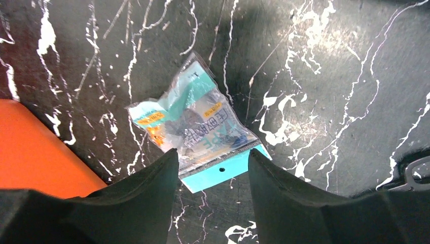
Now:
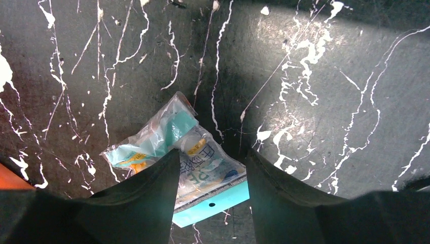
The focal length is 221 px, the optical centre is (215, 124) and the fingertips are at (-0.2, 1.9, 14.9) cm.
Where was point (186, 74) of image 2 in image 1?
[203, 41]
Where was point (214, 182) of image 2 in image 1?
[225, 145]
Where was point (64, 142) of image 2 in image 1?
[92, 102]
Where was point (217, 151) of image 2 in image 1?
[230, 114]
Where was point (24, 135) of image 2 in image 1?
[59, 94]
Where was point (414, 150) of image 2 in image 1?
[411, 121]
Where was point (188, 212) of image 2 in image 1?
[201, 176]
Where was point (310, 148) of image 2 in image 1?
[312, 115]
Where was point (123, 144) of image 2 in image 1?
[144, 102]
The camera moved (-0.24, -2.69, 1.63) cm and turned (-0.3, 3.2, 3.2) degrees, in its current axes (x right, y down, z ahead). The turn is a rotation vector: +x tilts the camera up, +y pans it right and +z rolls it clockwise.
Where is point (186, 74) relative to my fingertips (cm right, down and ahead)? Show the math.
Same point in image 1: (203, 41)
Lens distortion: small
Without the rotation = (203, 41) rotated by (0.3, -3.2, -3.2) degrees = (186, 40)
Disparity in y = 40 − 74 = -34 px
Pixels from centre = 40 − 124 = -84 px
Depth = (focal length × move down − pixels from centre × move ahead) / disparity = (221 × (-2.69) − (-84) × 1.63) / (-34) = (-594.49 − (-136.92)) / (-34) = -457.57 / (-34) = 13.5 cm
Right of the camera = (x − centre x) × depth / focal length = (186 − 215) × 13.5 / 221 = -1.8 cm
Down from the camera = (y − centre y) × depth / focal length = (74 − 124) × 13.5 / 221 = -3.1 cm
From the fingertips = (right, down, depth) − fingertips = (-1.8, -3.1, 13.5) − (-0.2, 1.9, 14.9) = (-1.6, -5.0, -1.4) cm
Between the fingers? no
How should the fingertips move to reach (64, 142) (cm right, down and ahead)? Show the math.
Same point in image 1: (92, 102)
Lens distortion: small
Without the rotation = (92, 102) rotated by (0.3, -3.2, -3.2) degrees = (74, 108)
Disparity in y = 108 − 142 = -34 px
Pixels from centre = 108 − 124 = -16 px
Depth = (focal length × move down − pixels from centre × move ahead) / disparity = (221 × (-2.69) − (-16) × 1.63) / (-34) = (-594.49 − (-26.08)) / (-34) = -568.41 / (-34) = 16.7 cm
Right of the camera ≈ -11.6 cm
Down from the camera ≈ 1.4 cm
From the fingertips = (right, down, depth) − fingertips = (-11.6, 1.4, 16.7) − (-0.2, 1.9, 14.9) = (-11.4, -0.5, 1.8) cm
Between the fingers? no
